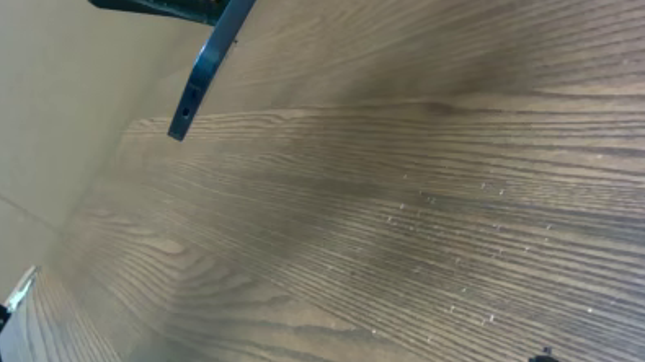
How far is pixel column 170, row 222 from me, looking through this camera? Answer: About 56.1 centimetres.
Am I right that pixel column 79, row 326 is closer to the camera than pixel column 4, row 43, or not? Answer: yes
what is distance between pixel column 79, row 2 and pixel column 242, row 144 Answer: That's roughly 51.7 centimetres.
